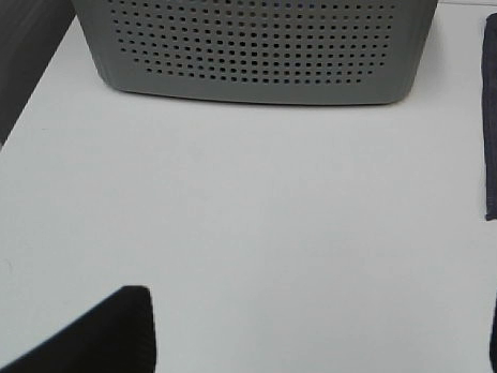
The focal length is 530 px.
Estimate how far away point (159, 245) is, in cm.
42.6
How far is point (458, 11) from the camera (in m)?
0.698
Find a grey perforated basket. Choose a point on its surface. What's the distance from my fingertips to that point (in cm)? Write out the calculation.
Where the fingertips would meet: at (322, 321), depth ≈ 12.1 cm
Grey perforated basket: at (215, 24), depth ≈ 46.5 cm
Ahead = object depth - fingertip depth = 46.5 - 12.1 = 34.4 cm
Right of the fingertips ≈ -9.4 cm
Down from the fingertips ≈ -17.1 cm
Distance = √(ahead² + right² + down²) = √(34.4² + (-9.4)² + (-17.1)²) = 39.5 cm
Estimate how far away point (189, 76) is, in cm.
51.4
